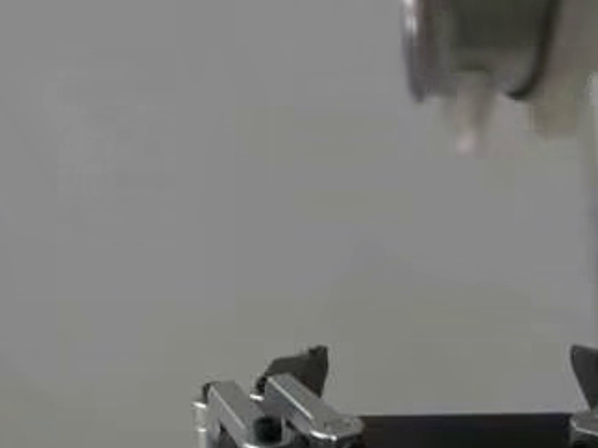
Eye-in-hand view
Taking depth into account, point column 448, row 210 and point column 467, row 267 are 7 cm apart.
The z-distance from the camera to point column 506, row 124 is 67 cm.
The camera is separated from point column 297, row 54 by 70 cm.
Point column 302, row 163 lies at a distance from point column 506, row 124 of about 24 cm.
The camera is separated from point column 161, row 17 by 71 cm.
